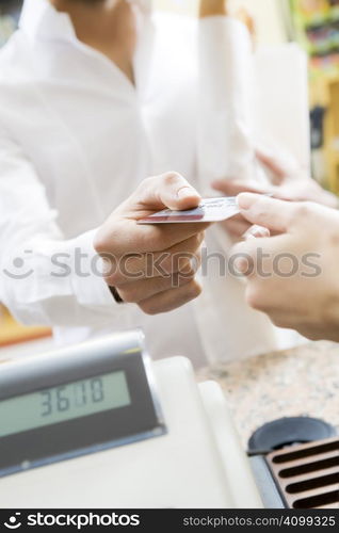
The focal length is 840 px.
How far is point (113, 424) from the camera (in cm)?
59.6
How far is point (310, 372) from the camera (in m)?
0.870
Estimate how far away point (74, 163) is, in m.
0.909
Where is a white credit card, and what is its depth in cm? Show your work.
Location: (196, 213)
Opposite edges: (138, 222), (238, 207)
Size in the image = √((238 - 138)² + (222 - 207)²) = 101 px
Physical size ≈ 7.2 cm
Distance = focal length × physical size / size in the image = 840 × 7.2 / 101 = 59.9 cm
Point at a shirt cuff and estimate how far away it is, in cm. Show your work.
Location: (89, 274)
Opposite edges: (80, 236), (98, 307)
Size in the image = √((98 - 80)² + (307 - 236)²) = 73 px
Physical size ≈ 6.9 cm
Distance = focal length × physical size / size in the image = 840 × 6.9 / 73 = 79.4 cm
